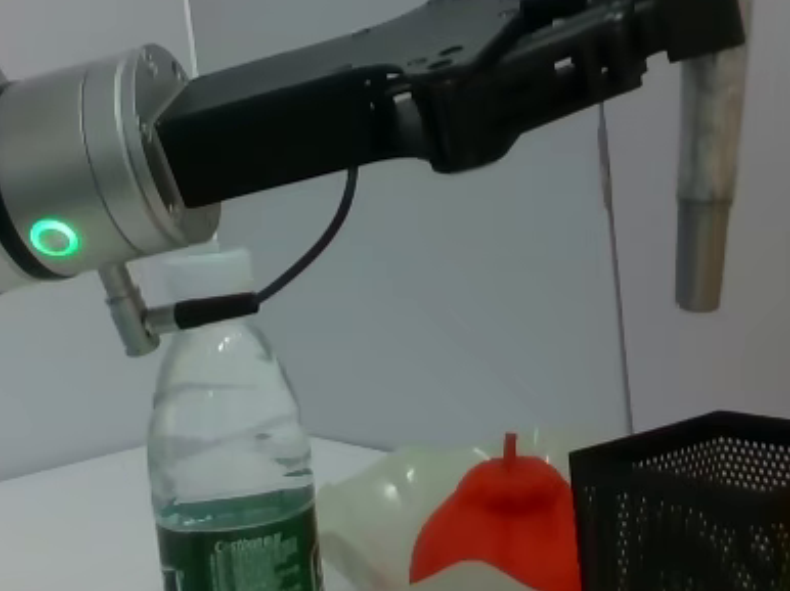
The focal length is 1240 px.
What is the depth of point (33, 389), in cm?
91.2
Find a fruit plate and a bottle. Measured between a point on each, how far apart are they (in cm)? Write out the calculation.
Fruit plate: at (400, 536), depth ≈ 56.7 cm
Bottle: at (236, 528), depth ≈ 42.9 cm
Offset across the image ≈ 7.5 cm
Depth offset = 56.7 − 42.9 = 13.8 cm
Distance = √(offset across the image² + depth offset²) = √(7.5² + 13.8²) = 15.7 cm
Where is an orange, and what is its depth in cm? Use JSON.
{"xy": [518, 520], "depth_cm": 49.6}
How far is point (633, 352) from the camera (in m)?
0.666
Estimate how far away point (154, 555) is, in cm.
68.3
